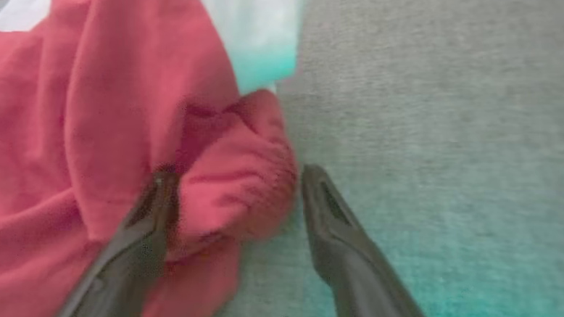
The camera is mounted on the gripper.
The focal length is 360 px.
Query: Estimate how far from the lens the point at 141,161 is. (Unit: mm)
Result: 94
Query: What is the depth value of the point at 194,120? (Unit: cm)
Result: 9.3
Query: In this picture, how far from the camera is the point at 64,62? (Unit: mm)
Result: 91
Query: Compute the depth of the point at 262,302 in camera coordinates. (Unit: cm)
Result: 10.0
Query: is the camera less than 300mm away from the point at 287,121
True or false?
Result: True
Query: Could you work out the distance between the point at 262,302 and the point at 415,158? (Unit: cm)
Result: 6.0
